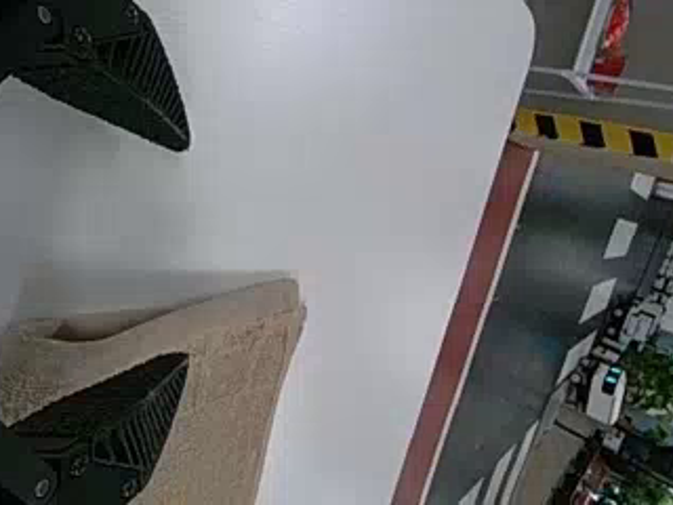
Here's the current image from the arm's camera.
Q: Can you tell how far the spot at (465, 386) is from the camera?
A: 3.33 m.
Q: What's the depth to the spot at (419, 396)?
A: 0.50 m.
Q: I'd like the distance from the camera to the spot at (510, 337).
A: 3.77 m.
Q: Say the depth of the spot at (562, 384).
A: 6.24 m.
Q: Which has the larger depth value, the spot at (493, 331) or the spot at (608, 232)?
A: The spot at (608, 232).
